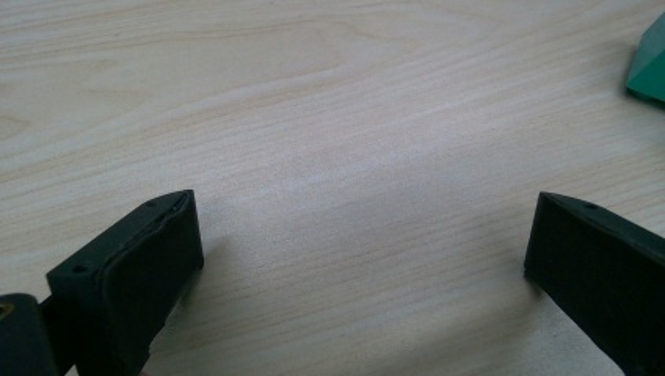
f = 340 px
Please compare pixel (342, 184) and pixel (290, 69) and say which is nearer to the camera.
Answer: pixel (342, 184)
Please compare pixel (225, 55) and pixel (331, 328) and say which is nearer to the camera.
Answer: pixel (331, 328)
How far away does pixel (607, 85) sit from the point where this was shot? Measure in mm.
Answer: Maybe 126 millimetres.
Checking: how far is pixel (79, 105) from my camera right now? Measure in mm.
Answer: I'd estimate 124 millimetres.
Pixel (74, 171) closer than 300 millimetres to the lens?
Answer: Yep
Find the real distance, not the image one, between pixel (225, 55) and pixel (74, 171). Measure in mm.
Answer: Just about 68 millimetres.
